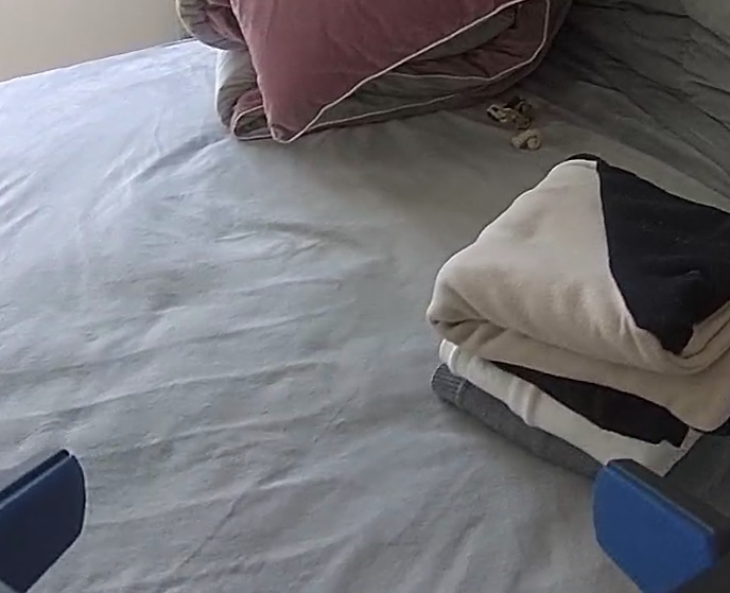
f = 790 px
I need the actual distance from the surface at <678, 86> to the surface at <466, 196>, not the on-screen one.
1) 51 centimetres 2) 28 centimetres
Answer: 2) 28 centimetres
Is the surface at <203, 389> or is the surface at <466, 196> the farther one from the camera?
1) the surface at <203, 389> 2) the surface at <466, 196>
Answer: 2) the surface at <466, 196>
I want to know how far the surface at <678, 86> is from the camera.
1) 178 centimetres 2) 81 centimetres 3) 849 centimetres 4) 388 centimetres
Answer: 2) 81 centimetres
